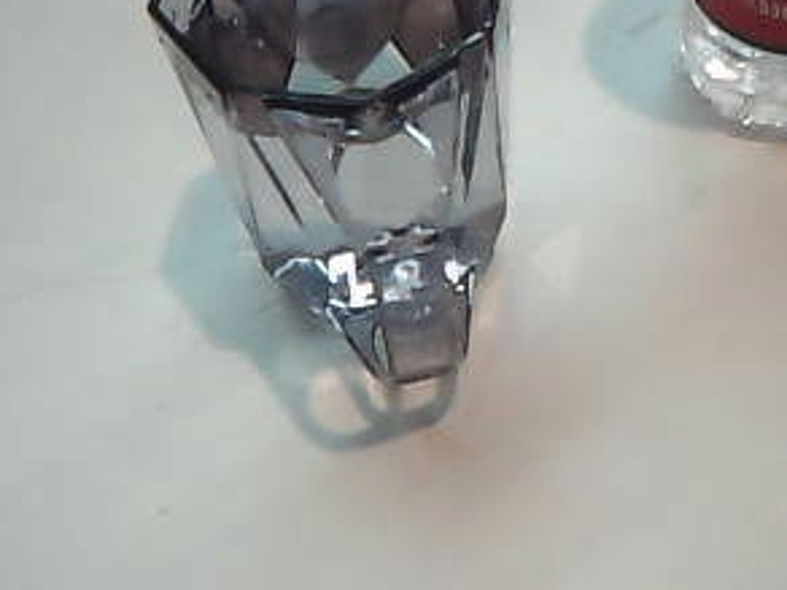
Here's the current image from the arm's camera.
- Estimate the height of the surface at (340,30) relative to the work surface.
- 0.059 meters.
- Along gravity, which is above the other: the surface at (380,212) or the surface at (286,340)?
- The surface at (380,212).
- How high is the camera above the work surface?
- 0.283 meters.
